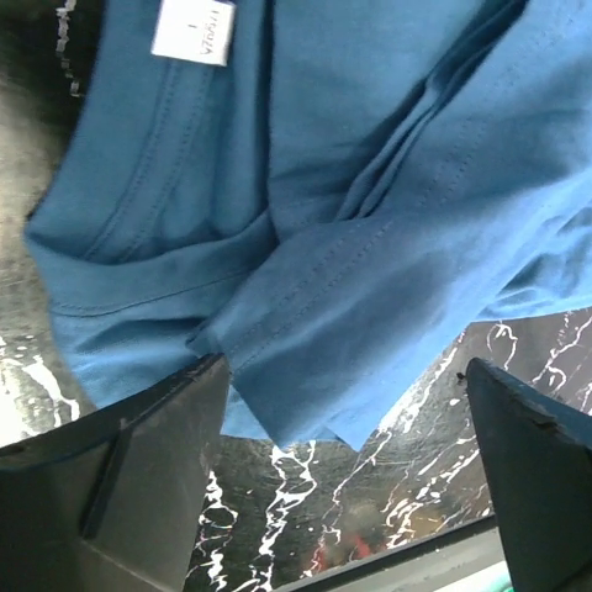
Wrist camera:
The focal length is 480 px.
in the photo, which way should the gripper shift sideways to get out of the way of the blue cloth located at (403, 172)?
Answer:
left
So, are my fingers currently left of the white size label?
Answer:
no
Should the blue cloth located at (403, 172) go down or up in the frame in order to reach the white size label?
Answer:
up
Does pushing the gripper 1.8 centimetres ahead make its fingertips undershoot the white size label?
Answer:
yes
